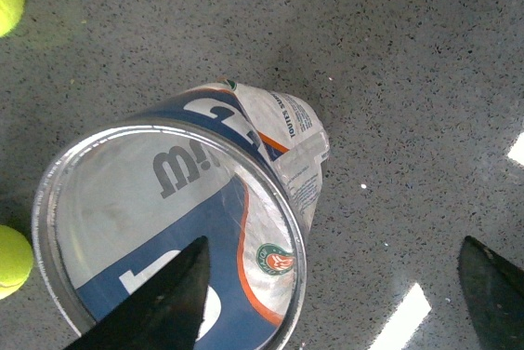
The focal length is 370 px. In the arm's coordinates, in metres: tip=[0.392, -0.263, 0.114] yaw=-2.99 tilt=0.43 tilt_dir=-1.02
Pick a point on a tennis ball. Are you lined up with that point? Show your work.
Tennis ball: at (15, 248)
Going straight down, the gripper lands at: (348, 169)
Offset right in the picture ~ -0.284 m
Offset up in the picture ~ -0.078 m
Picture right, in the arm's axes = (cos(yaw), sin(yaw)) = (cos(-2.99), sin(-2.99)) = (-0.989, -0.151)
Picture up, in the arm's axes = (-sin(yaw), cos(yaw)) = (0.151, -0.989)
Move = offset right * picture right + offset up * picture up = -0.284 * (-0.989, -0.151) + (-0.078) * (0.151, -0.989) = (0.269, 0.120) m
Goal = tip + move = (0.392, -0.263) + (0.269, 0.120) = (0.661, -0.143) m
Distance to move = sqrt(0.269**2 + 0.120**2) = 0.295 m
Lined up (within 0.02 m)? 0.295 >= 0.02, so no
